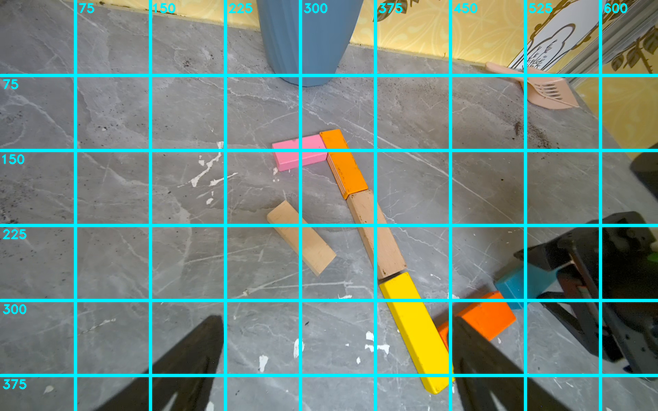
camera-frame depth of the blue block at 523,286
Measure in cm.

~25.1 cm

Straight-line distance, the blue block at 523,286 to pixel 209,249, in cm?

~32.9 cm

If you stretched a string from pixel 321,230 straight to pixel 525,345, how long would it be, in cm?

~24.1 cm

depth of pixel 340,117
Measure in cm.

~32.6 cm

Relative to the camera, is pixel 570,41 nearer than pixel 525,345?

no

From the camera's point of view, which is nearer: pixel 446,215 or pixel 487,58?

pixel 446,215

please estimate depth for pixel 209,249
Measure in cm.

~21.5 cm

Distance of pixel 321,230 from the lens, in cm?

~24.7 cm

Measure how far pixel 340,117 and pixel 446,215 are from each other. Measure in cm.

~18.7 cm

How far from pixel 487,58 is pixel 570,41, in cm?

~18.9 cm

